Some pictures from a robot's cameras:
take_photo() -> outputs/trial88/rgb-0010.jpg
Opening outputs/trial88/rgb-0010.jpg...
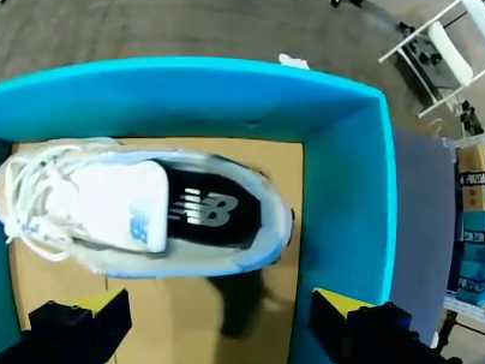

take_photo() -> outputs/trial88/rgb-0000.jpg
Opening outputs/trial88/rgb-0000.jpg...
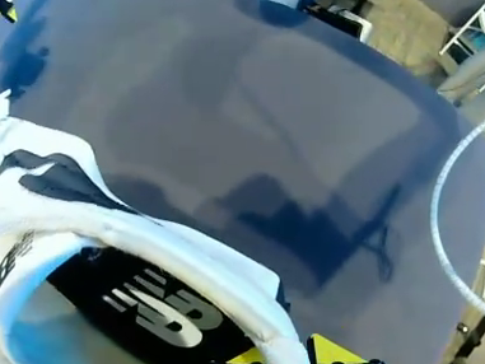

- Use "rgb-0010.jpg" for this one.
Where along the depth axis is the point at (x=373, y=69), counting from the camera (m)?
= 1.271
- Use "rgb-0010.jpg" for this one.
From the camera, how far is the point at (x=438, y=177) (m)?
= 0.325
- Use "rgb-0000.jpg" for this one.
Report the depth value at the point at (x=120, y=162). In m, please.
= 0.397
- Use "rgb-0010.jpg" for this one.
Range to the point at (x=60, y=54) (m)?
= 0.953
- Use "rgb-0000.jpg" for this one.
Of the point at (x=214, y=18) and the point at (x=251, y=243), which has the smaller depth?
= point at (x=251, y=243)
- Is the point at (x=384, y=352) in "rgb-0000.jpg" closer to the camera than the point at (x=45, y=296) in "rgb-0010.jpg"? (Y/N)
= N.
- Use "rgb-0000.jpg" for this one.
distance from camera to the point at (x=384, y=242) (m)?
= 0.378
